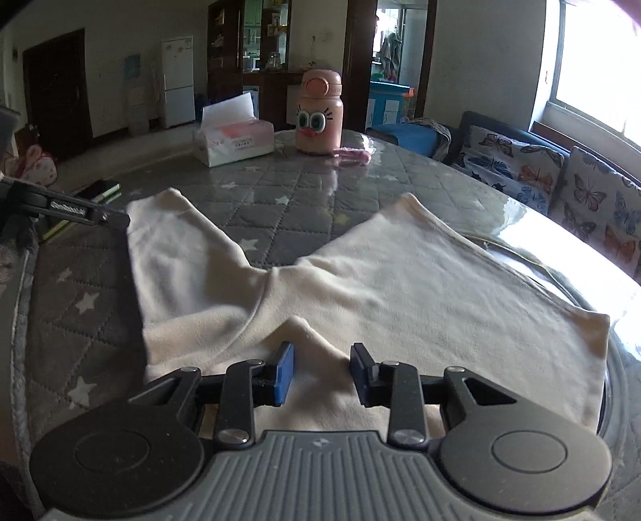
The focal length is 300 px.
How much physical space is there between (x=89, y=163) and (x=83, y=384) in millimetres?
4209

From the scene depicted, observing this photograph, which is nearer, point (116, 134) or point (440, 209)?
point (440, 209)

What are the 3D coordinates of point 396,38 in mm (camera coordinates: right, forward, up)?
(1030, 2979, 3272)

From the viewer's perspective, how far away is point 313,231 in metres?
0.302

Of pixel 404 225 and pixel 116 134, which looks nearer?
pixel 404 225

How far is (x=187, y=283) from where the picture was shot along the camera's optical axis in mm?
224

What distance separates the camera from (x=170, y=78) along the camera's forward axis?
10.509 ft

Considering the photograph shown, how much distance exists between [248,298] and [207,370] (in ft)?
0.205

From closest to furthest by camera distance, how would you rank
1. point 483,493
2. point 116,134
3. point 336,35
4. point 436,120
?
point 483,493, point 436,120, point 336,35, point 116,134

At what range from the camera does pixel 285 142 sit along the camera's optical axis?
552 millimetres

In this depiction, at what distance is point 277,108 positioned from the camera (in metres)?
2.862

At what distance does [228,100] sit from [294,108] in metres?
2.794

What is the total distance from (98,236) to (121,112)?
4771 mm

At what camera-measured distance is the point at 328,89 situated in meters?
0.426

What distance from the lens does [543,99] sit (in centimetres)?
138.7

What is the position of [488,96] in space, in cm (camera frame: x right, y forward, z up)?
(109.5, 145.1, 118.7)

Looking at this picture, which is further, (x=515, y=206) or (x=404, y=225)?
(x=515, y=206)

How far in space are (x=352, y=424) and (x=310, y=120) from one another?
0.467 meters

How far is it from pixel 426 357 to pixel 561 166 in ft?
5.604

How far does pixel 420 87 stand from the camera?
1.786 m

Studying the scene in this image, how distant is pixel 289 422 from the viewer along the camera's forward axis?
147 millimetres

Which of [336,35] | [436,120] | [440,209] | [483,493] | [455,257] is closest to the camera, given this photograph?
[483,493]

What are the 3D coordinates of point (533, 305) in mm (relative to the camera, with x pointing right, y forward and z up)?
(207, 236, -26)
